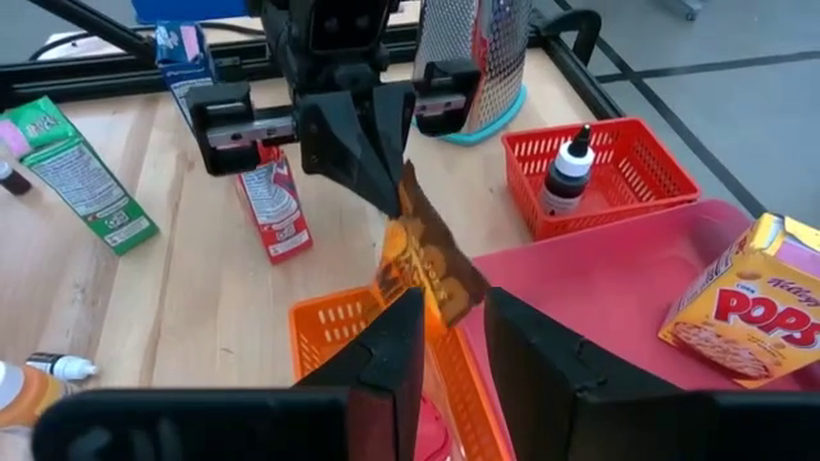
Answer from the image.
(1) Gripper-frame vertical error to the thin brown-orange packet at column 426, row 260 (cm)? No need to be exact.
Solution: Down by 3 cm.
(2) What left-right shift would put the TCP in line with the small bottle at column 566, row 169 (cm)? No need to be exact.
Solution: Right by 11 cm.
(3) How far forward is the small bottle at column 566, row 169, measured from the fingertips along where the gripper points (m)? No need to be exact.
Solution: 0.23 m.
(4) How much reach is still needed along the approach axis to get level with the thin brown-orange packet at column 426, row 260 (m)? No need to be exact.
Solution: 0.09 m.
